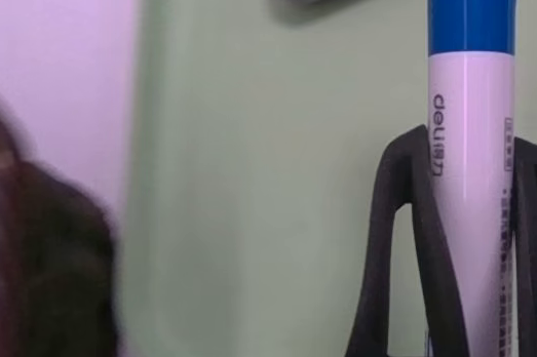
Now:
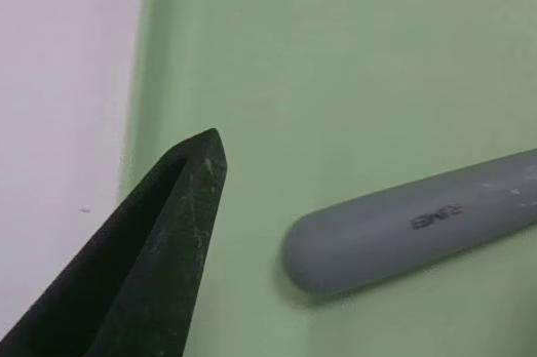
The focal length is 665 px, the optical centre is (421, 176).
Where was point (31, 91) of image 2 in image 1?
out of view
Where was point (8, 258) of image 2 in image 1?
[68, 16]
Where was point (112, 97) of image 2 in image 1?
out of view
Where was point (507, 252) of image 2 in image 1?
out of view
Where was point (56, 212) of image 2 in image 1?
out of view
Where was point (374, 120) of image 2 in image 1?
out of view
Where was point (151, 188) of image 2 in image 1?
on the gripper
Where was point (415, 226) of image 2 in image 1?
out of view
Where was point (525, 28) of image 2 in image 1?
out of view
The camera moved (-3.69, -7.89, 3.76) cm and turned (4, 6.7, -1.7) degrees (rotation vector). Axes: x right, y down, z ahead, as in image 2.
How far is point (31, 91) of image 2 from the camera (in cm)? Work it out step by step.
In image 1: out of view, so can't triangulate
Depth ≈ 22.5 cm
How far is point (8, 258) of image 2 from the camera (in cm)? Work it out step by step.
In image 1: (68, 16)
Lens distortion: small
Corrected for the turn = (68, 16) rotated by (-4, -6.7, 1.7) degrees = (-28, 43)
Shift in y = 43 - 258 = -215 px
Pixels from centre = 43 - 176 = -133 px
Depth = (focal length × move down - pixels from centre × move ahead) / shift = (665 × (-7.89) - (-133) × 3.76) / (-215) = (-5246.85 - (-500.08)) / (-215) = -4746.77 / (-215) = 22.1 cm
